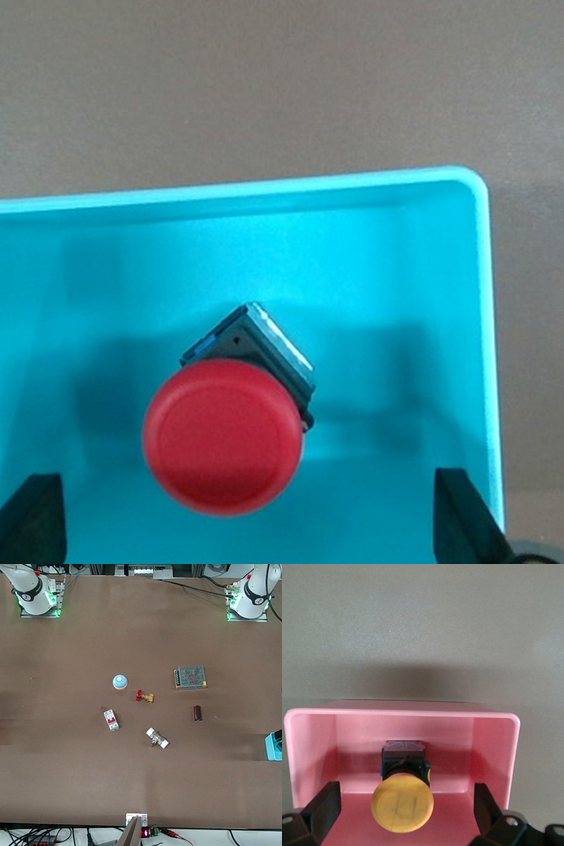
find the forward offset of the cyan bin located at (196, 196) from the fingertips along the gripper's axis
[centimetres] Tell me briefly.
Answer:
Estimated 0.5cm.
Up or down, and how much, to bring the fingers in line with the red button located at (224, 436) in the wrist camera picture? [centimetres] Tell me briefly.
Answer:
That's 1.8cm up, gripper frame.
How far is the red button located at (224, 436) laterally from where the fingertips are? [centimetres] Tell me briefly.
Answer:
That's 0.6cm to the left.
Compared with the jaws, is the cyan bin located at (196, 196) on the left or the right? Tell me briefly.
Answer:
The answer is left.
